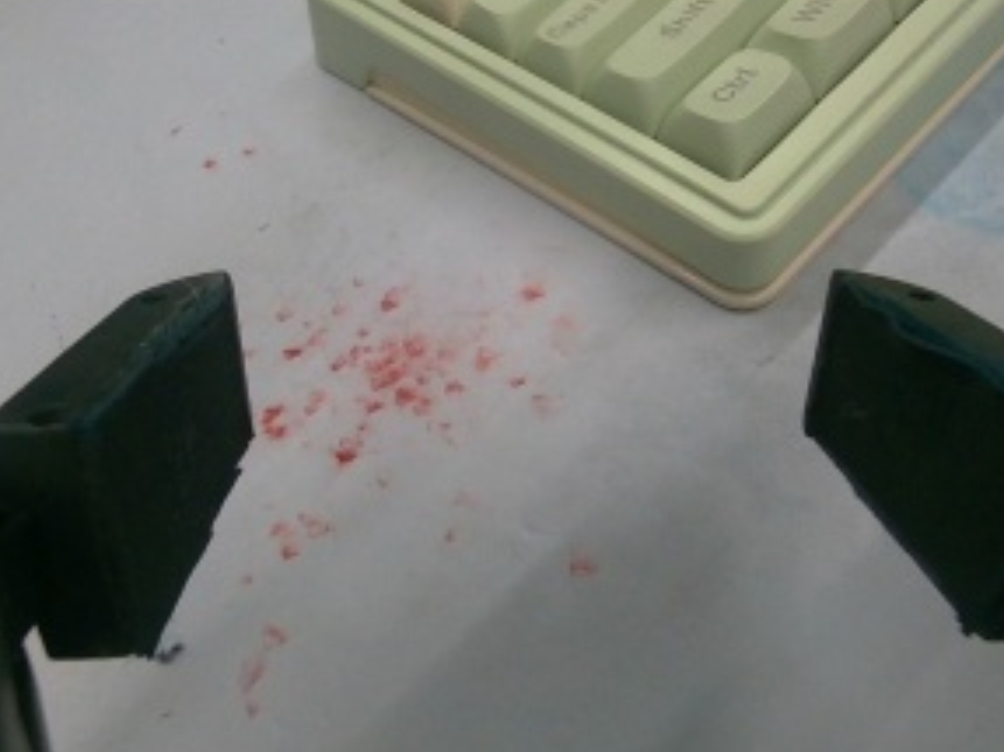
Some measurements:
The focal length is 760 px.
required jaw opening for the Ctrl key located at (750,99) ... 2.2 cm.
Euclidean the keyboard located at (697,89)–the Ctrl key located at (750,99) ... 1.0 cm.
